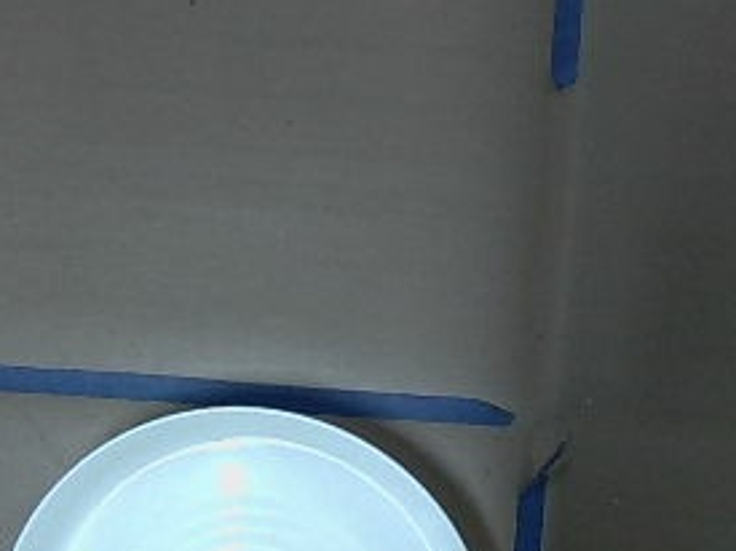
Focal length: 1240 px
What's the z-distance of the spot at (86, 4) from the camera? Depth: 18.3 inches.
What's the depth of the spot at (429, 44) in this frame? 17.7 inches or so.
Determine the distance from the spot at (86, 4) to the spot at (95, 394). Around 5.6 inches, point to point.
